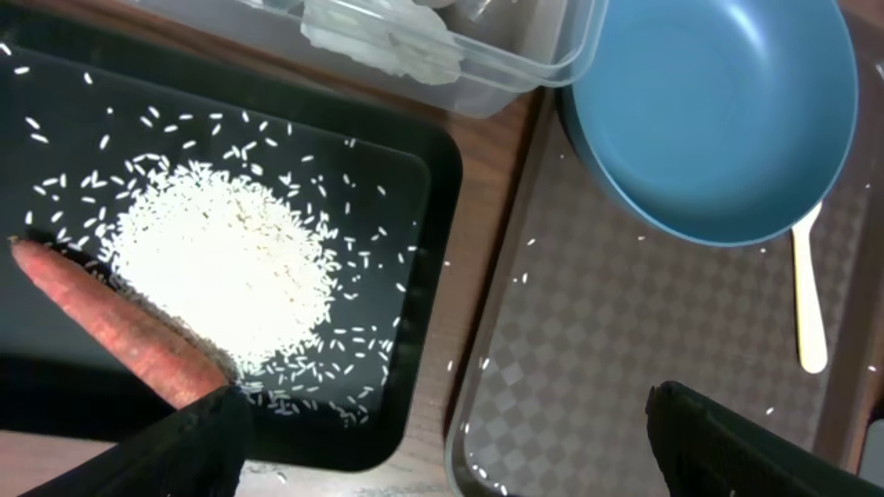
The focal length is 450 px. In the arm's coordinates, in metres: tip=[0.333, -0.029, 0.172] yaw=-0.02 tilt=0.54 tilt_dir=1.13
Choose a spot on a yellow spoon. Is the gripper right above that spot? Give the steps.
Yellow spoon: at (804, 298)
Where the gripper would land: (373, 314)
Error right in the picture ~ 0.320 m
Error up in the picture ~ 0.005 m
Picture right, in the arm's axes = (cos(yaw), sin(yaw)) = (cos(-0.02), sin(-0.02)) = (1.000, -0.020)
Picture up, in the arm's axes = (-sin(yaw), cos(yaw)) = (0.020, 1.000)
Move = error right * picture right + error up * picture up = 0.320 * (1.000, -0.020) + 0.005 * (0.020, 1.000) = (0.320, -0.001) m
Target = tip + move = (0.333, -0.029) + (0.320, -0.001) = (0.653, -0.030) m
Distance to move = sqrt(0.320**2 + (-0.001)**2) = 0.320 m
Lined up (within 0.02 m)? 0.320 >= 0.02, so no
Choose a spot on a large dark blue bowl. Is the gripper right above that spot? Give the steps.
Large dark blue bowl: at (712, 112)
Where the gripper would land: (373, 314)
Error right in the picture ~ 0.237 m
Error up in the picture ~ 0.140 m
Picture right, in the arm's axes = (cos(yaw), sin(yaw)) = (cos(-0.02), sin(-0.02)) = (1.000, -0.020)
Picture up, in the arm's axes = (-sin(yaw), cos(yaw)) = (0.020, 1.000)
Move = error right * picture right + error up * picture up = 0.237 * (1.000, -0.020) + 0.140 * (0.020, 1.000) = (0.240, 0.135) m
Target = tip + move = (0.333, -0.029) + (0.240, 0.135) = (0.573, 0.106) m
Distance to move = sqrt(0.240**2 + 0.135**2) = 0.275 m
Lined up (within 0.02 m)? 0.275 >= 0.02, so no
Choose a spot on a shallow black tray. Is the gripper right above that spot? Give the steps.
Shallow black tray: at (413, 180)
Where the gripper would land: (373, 314)
Error right in the picture ~ 0.023 m
Error up in the picture ~ 0.081 m
Picture right, in the arm's axes = (cos(yaw), sin(yaw)) = (cos(-0.02), sin(-0.02)) = (1.000, -0.020)
Picture up, in the arm's axes = (-sin(yaw), cos(yaw)) = (0.020, 1.000)
Move = error right * picture right + error up * picture up = 0.023 * (1.000, -0.020) + 0.081 * (0.020, 1.000) = (0.025, 0.081) m
Target = tip + move = (0.333, -0.029) + (0.025, 0.081) = (0.358, 0.052) m
Distance to move = sqrt(0.025**2 + 0.081**2) = 0.085 m
Lined up (within 0.02 m)? 0.085 >= 0.02, so no
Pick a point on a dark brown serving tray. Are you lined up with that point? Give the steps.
Dark brown serving tray: at (623, 366)
Where the gripper would land: (373, 314)
Error right in the picture ~ 0.169 m
Error up in the picture ~ -0.039 m
Picture right, in the arm's axes = (cos(yaw), sin(yaw)) = (cos(-0.02), sin(-0.02)) = (1.000, -0.020)
Picture up, in the arm's axes = (-sin(yaw), cos(yaw)) = (0.020, 1.000)
Move = error right * picture right + error up * picture up = 0.169 * (1.000, -0.020) + (-0.039) * (0.020, 1.000) = (0.168, -0.042) m
Target = tip + move = (0.333, -0.029) + (0.168, -0.042) = (0.501, -0.071) m
Distance to move = sqrt(0.168**2 + (-0.042)**2) = 0.173 m
Lined up (within 0.02 m)? 0.173 >= 0.02, so no
